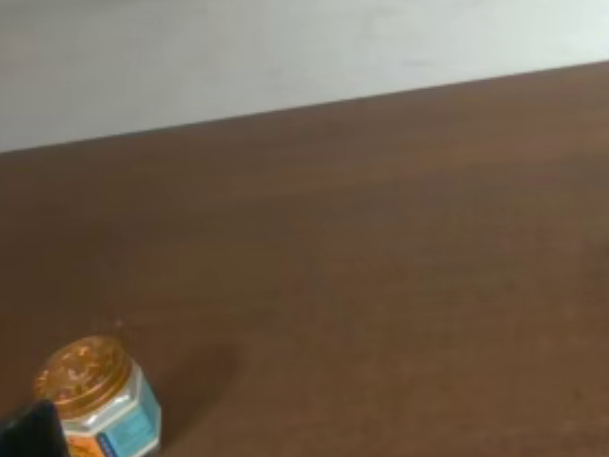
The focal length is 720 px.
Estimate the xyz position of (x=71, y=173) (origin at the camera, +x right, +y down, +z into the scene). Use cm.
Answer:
(-19.0, -4.7, 63.4)

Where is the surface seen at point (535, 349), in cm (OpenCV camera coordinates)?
(10.8, 5.7, 32.7)

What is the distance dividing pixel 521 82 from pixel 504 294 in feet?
0.91

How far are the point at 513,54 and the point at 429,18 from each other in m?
0.08

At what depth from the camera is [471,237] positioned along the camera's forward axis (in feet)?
1.35

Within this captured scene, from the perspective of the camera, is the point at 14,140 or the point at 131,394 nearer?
the point at 131,394

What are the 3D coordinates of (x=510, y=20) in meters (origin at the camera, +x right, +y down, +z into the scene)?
(0.170, -0.172, 0.567)

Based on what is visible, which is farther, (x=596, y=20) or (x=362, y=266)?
(x=596, y=20)

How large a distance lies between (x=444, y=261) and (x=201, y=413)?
0.15 metres

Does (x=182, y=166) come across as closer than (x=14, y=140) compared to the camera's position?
Yes

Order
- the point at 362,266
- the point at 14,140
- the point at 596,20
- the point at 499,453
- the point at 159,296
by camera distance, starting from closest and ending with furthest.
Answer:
the point at 499,453 < the point at 362,266 < the point at 159,296 < the point at 596,20 < the point at 14,140

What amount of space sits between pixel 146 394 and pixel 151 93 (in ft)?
1.27

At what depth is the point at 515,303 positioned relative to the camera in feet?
1.17

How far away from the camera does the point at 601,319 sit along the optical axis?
0.33 m

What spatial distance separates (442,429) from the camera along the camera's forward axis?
30.5 centimetres

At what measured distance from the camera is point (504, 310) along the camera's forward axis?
0.35m

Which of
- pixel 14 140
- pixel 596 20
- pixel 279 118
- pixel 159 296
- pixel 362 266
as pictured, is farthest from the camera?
pixel 14 140

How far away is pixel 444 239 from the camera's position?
41.8cm

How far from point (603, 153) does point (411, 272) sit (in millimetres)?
165

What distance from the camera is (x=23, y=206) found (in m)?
0.60

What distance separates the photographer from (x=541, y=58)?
0.58 meters

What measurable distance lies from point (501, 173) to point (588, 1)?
0.646 ft

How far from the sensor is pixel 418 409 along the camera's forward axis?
1.044ft
